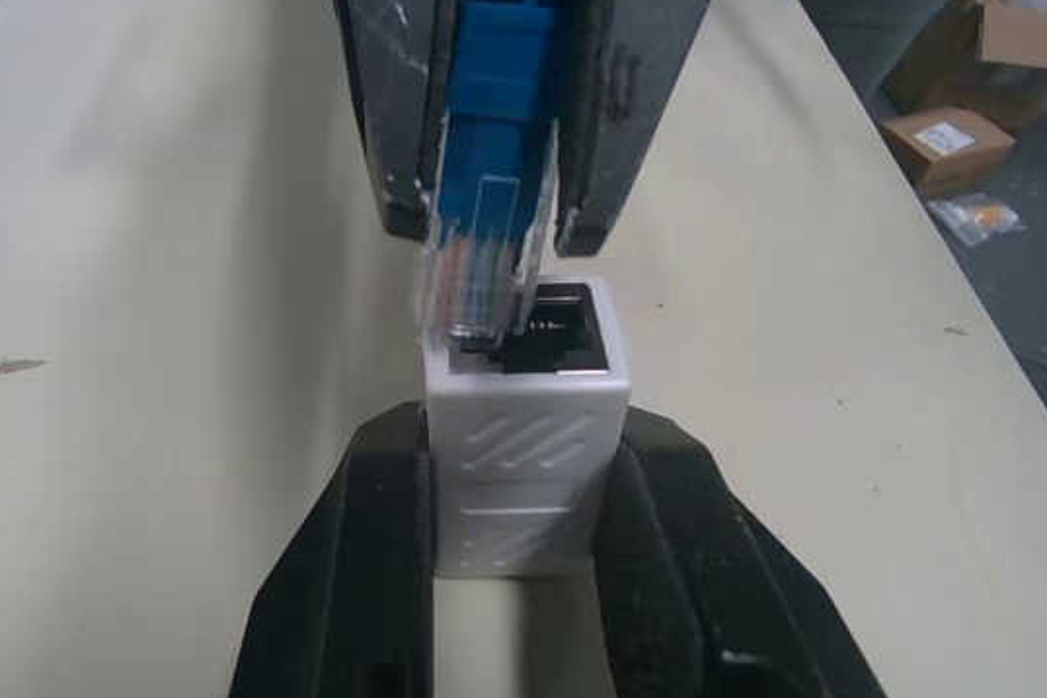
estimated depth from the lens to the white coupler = 0.080 meters
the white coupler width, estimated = 0.020 meters
